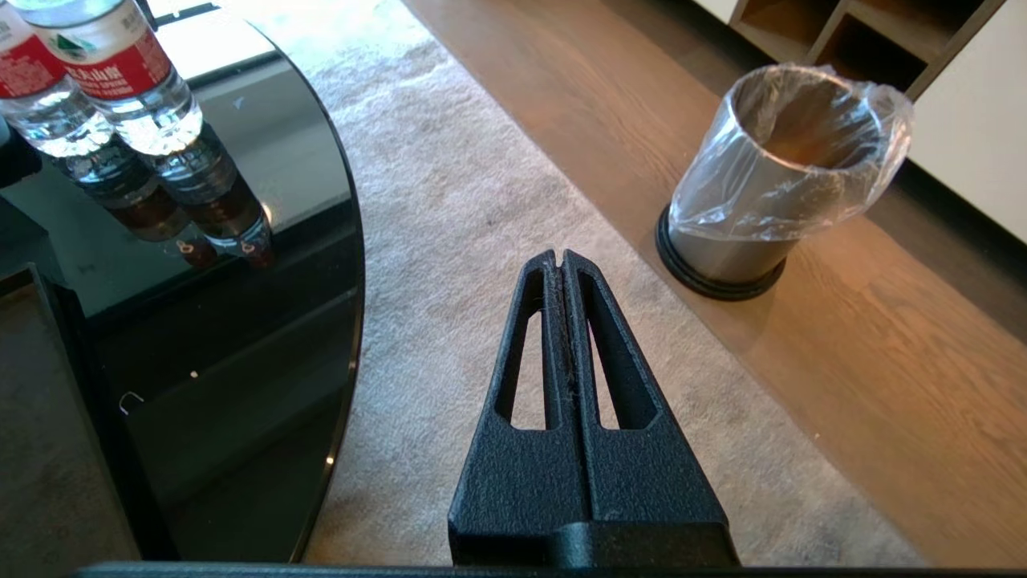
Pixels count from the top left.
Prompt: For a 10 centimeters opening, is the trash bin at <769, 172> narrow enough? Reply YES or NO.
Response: NO

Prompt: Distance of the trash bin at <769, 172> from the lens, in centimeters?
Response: 63.6 centimeters

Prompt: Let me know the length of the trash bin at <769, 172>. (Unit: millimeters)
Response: 357 millimeters

